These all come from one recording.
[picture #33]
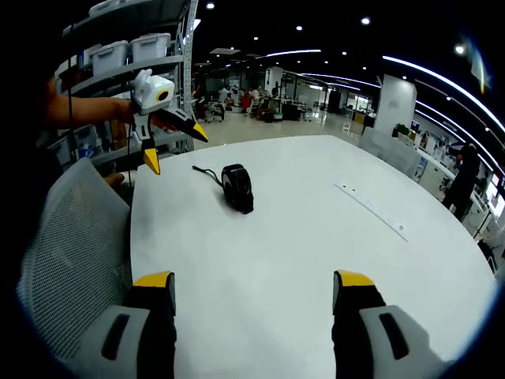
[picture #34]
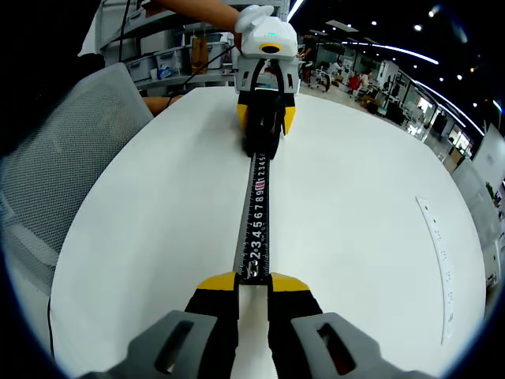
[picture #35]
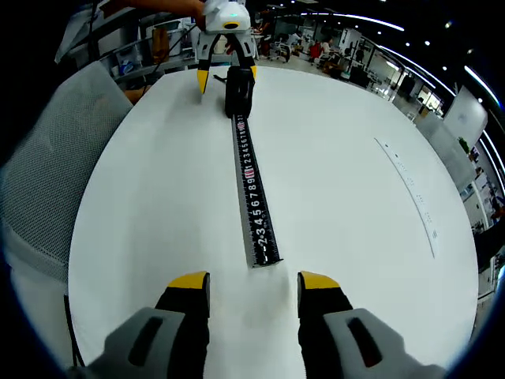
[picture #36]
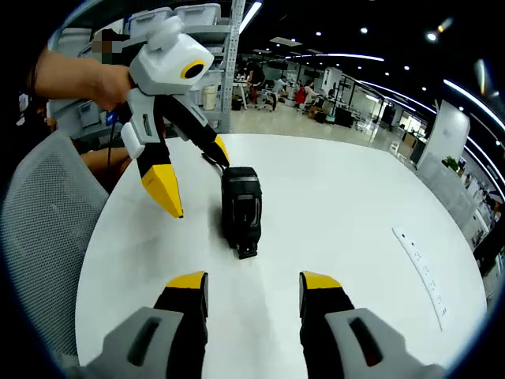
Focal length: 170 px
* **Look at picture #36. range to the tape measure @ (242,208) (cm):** 17.8
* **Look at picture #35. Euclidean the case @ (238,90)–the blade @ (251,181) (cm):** 16.1
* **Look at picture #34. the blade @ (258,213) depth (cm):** 16.2
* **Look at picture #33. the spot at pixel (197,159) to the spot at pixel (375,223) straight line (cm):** 61.9
